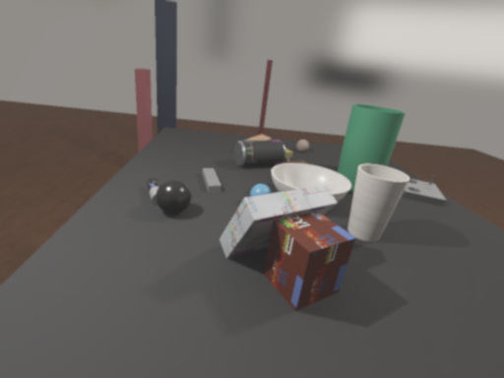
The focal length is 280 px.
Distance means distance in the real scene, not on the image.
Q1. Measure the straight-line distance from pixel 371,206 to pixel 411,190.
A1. 12.7 in

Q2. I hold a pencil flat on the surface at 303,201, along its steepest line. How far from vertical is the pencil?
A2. 60°

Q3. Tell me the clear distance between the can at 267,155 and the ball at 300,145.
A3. 5.8 in

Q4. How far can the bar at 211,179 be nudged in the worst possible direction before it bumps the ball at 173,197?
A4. 2.9 in

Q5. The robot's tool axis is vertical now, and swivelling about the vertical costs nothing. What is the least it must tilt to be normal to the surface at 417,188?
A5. 6°

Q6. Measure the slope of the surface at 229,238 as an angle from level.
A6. 90°

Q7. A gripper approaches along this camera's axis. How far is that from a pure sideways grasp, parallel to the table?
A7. 24°

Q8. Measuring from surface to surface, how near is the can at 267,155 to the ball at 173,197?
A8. 9.0 in

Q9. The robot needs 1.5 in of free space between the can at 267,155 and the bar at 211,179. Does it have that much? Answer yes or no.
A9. Yes

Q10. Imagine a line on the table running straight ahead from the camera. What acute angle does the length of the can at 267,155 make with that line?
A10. 62°

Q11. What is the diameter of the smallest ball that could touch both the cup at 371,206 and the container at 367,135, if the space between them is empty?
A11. 5.5 in

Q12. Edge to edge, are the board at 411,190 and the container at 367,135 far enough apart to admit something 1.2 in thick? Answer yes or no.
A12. Yes

